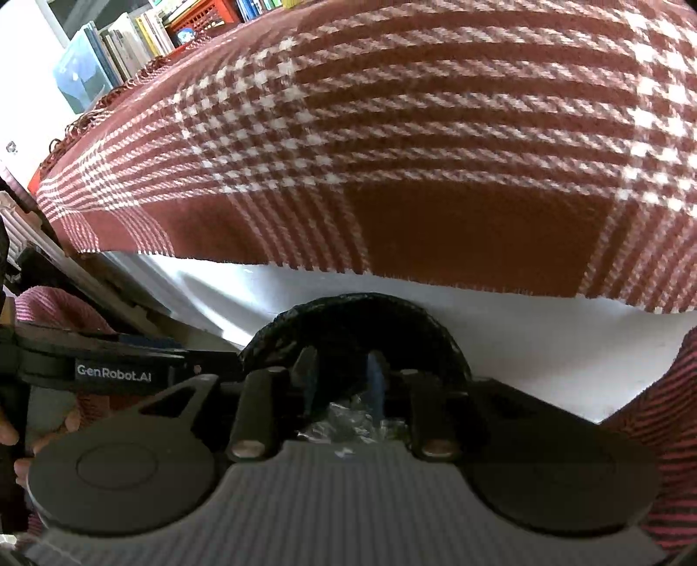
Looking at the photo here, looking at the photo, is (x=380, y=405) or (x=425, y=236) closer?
(x=380, y=405)

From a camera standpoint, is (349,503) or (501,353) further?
(501,353)

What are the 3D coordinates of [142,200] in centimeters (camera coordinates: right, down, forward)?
(-17.7, -6.8, 23.7)

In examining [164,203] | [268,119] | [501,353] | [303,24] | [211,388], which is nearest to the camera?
[211,388]

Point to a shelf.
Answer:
[122, 47]

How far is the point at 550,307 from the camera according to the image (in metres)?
0.227

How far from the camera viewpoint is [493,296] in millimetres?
249

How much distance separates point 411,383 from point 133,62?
2.950 feet

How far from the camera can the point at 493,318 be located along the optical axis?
27.4cm

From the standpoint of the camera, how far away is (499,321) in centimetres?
27.5

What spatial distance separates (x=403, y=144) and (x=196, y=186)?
0.477 ft

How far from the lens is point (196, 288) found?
58.9 cm

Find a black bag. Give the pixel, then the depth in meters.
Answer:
(370,304), 0.334 meters

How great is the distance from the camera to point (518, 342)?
0.947 ft

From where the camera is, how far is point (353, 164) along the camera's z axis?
0.441 feet

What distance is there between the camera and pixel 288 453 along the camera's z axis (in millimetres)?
55

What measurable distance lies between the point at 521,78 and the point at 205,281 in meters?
0.537

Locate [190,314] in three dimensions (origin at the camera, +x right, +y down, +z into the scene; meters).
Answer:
(-0.428, 0.099, 0.820)

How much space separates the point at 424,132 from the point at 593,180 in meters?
0.066
